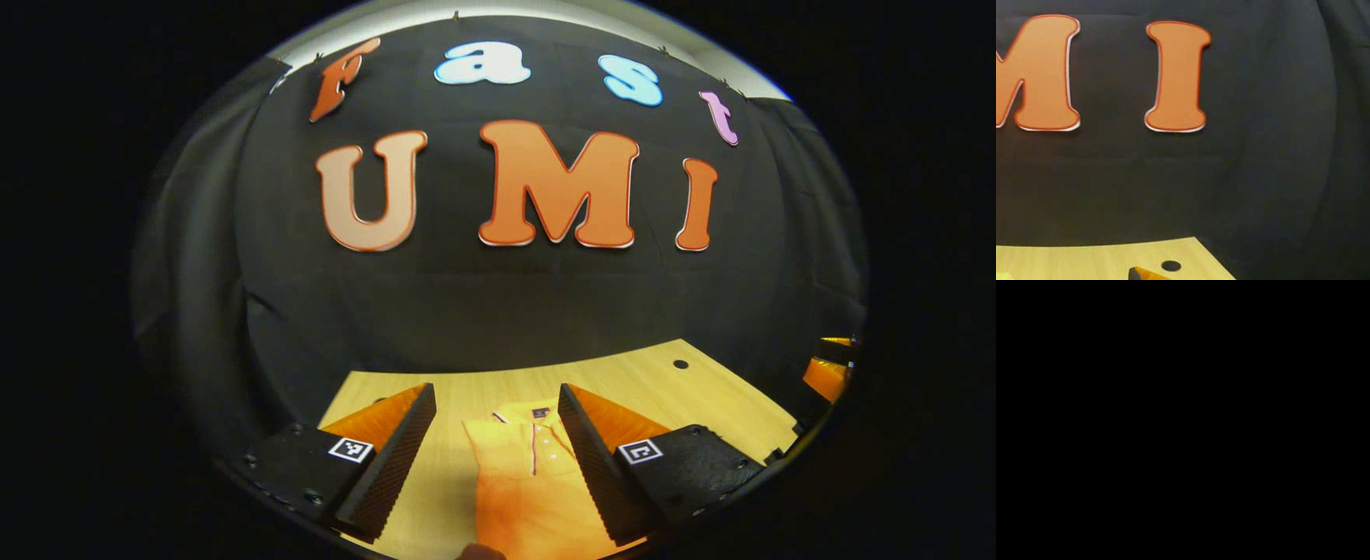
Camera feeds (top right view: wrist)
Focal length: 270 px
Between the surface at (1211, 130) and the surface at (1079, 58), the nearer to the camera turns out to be the surface at (1079, 58).
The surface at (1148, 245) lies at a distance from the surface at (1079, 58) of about 577 mm.
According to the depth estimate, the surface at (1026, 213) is 554 mm from the camera.
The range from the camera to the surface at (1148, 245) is 699 mm.
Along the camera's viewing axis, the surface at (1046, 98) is 515 mm out.
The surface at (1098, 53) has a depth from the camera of 541 mm.
